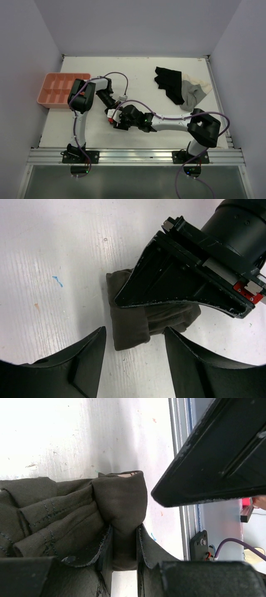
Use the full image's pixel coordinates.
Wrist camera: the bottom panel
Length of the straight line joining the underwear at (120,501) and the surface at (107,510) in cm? about 1.3 centimeters
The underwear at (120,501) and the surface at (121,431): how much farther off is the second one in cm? about 5.1 centimeters
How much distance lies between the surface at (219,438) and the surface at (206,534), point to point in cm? about 31.2 centimeters
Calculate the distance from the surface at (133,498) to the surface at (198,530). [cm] about 25.2 centimeters
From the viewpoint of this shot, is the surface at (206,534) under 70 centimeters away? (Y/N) Y
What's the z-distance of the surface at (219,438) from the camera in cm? about 6.7 centimeters
